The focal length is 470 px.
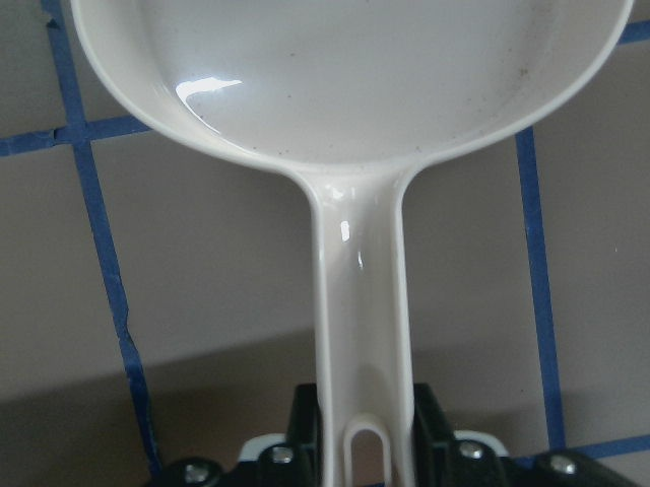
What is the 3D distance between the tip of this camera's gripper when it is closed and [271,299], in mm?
121

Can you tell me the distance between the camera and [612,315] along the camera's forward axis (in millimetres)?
275

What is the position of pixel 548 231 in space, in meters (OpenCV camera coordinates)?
(0.126, -0.007, 0.267)

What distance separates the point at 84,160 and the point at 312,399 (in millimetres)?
194

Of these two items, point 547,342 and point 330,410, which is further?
point 547,342

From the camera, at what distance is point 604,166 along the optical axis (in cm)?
26.3

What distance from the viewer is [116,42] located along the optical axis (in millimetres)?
188

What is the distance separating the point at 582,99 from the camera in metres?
0.258

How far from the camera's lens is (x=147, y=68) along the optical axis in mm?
209

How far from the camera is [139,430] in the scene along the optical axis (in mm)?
280

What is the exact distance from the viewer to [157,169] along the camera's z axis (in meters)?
0.259

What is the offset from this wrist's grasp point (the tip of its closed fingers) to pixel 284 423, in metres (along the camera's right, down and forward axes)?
(-0.037, 0.050, 0.121)

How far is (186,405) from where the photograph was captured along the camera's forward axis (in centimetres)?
27.8

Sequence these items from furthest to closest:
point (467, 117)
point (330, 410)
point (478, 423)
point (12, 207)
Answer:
1. point (478, 423)
2. point (12, 207)
3. point (467, 117)
4. point (330, 410)

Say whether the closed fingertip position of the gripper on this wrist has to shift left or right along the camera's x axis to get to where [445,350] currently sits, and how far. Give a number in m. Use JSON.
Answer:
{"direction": "right", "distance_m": 0.057}

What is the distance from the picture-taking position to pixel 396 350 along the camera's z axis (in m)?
0.142

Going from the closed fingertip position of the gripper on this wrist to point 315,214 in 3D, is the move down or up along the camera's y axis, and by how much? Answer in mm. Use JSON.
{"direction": "up", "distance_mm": 67}

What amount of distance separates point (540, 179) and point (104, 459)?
0.303 metres

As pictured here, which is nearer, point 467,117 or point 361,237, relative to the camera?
point 361,237

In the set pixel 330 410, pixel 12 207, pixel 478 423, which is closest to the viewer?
pixel 330 410

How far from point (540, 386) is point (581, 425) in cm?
3.7

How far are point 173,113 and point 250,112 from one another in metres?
0.036

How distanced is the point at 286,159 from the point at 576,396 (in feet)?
0.729

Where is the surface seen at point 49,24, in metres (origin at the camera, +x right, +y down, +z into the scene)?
(-0.147, -0.116, 0.248)

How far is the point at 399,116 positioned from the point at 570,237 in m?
0.131

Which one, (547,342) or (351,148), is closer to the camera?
(351,148)

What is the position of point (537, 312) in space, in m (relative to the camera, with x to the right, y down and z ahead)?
(0.122, 0.040, 0.274)
